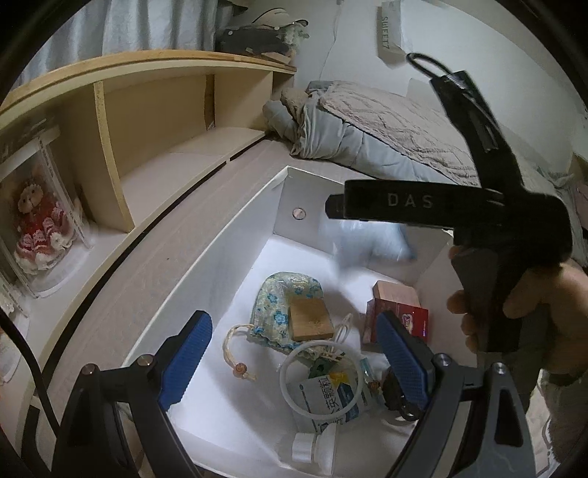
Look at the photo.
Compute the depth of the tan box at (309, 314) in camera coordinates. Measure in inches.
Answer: Roughly 9.6 in.
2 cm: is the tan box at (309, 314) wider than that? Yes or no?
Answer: Yes.
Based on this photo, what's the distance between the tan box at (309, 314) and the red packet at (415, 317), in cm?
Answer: Roughly 13.7 cm.
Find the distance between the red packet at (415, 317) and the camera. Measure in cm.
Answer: Roughly 24.5 cm.
